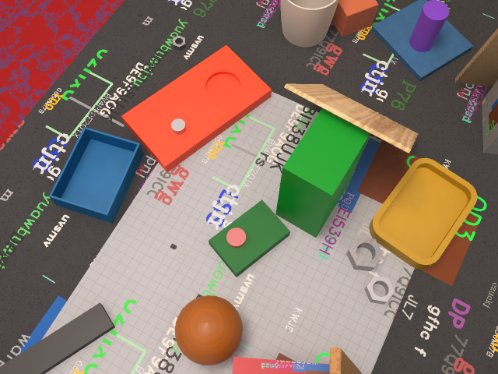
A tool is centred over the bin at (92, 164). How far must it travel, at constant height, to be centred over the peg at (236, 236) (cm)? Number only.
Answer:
17.8
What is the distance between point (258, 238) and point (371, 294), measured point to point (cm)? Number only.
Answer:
13.3
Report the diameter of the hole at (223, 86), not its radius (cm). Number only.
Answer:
4.4
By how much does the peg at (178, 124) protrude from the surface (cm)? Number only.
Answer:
0.9
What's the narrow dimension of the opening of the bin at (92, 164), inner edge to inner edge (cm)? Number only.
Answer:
6.5
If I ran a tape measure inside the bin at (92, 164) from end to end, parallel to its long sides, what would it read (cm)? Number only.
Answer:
8.8
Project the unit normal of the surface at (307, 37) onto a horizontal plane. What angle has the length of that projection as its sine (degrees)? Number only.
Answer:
83
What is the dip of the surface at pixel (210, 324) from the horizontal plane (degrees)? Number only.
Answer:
7
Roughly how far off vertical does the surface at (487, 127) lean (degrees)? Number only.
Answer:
0
